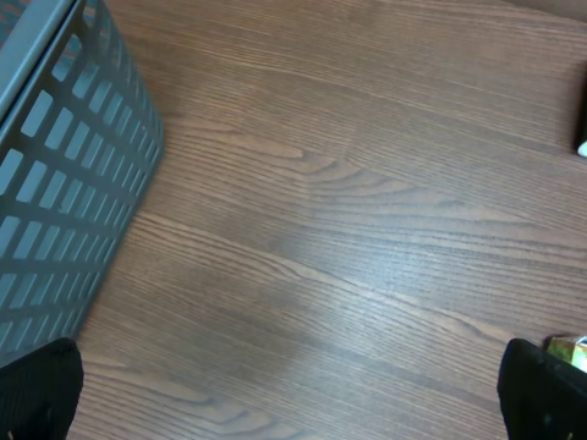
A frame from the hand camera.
(1) Does point (498, 413) lie beyond 4 centimetres of the camera? (yes/no)
Solution: Yes
(2) Compute the depth of point (229, 412) in camera coordinates. Use cm. Say it as you would aloud.
Solution: Forty-one centimetres
(3) Camera-to-point (177, 22) range (cm)? Say it as you would aloud.
Solution: Forty-nine centimetres
(4) depth from camera for point (465, 202)
Use cm. Say it as you would aloud.
Solution: Forty-four centimetres
(5) the camera and point (499, 242) less than 84 centimetres apart? (yes/no)
Solution: Yes
(6) Quick one: depth of point (432, 205) (cm)? Say it as you would aloud.
Solution: Forty-four centimetres
(7) Could you estimate how far point (4, 214) is from the camera (cm)? Say it as you would aloud.
Solution: Twenty-two centimetres
